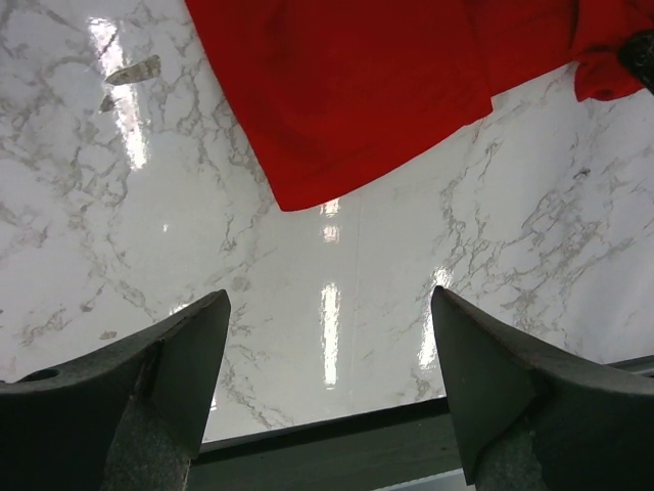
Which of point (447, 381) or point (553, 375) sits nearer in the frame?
point (553, 375)

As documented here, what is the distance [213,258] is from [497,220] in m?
0.195

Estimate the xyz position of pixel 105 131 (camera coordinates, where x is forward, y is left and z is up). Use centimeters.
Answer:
(19.5, 11.1, 5.7)

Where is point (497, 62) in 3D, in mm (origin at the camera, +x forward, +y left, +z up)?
(216, -89, 100)

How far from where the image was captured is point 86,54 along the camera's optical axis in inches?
6.93

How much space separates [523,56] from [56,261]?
0.284m

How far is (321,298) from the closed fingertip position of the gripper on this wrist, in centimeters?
13.6

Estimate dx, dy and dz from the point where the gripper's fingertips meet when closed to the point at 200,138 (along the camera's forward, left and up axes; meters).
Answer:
(0.057, 0.067, 0.075)

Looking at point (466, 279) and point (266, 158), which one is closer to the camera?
point (266, 158)

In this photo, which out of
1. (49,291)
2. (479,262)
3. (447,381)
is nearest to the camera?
(447,381)

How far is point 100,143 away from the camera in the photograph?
0.647ft

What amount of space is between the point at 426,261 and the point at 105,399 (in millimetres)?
244

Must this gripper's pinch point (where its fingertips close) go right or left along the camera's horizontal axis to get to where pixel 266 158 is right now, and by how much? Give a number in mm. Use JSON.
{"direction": "left", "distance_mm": 34}

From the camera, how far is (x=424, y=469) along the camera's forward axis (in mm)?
452

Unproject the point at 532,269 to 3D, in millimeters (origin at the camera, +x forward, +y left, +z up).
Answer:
(318, -160, -18)

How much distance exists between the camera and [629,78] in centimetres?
21.1

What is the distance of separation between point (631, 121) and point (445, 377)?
243mm

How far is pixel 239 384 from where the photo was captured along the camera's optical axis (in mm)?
314

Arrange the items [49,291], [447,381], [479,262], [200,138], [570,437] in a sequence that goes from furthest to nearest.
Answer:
[479,262]
[49,291]
[200,138]
[447,381]
[570,437]

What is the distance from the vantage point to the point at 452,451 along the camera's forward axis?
445 millimetres

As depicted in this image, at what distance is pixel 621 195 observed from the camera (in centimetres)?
29.6

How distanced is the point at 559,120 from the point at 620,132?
0.173 feet

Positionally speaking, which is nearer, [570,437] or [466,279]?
[570,437]

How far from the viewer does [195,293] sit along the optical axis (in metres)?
0.258

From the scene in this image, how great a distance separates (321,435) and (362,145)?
28.5cm

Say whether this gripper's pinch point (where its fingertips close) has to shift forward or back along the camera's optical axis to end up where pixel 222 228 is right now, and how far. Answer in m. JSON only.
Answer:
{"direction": "forward", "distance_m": 0.088}

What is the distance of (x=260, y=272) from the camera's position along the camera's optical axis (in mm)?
261
